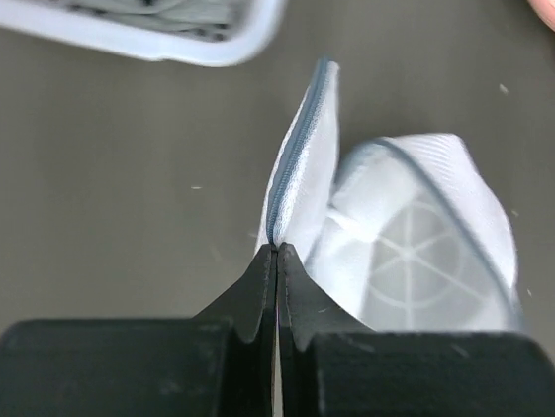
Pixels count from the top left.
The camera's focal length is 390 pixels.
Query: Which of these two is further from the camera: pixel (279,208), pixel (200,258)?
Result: pixel (200,258)
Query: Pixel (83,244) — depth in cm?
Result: 34
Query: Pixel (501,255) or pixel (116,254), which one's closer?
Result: pixel (501,255)
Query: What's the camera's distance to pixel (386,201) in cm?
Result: 30
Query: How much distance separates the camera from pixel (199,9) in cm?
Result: 30
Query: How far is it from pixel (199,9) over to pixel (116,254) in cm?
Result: 22
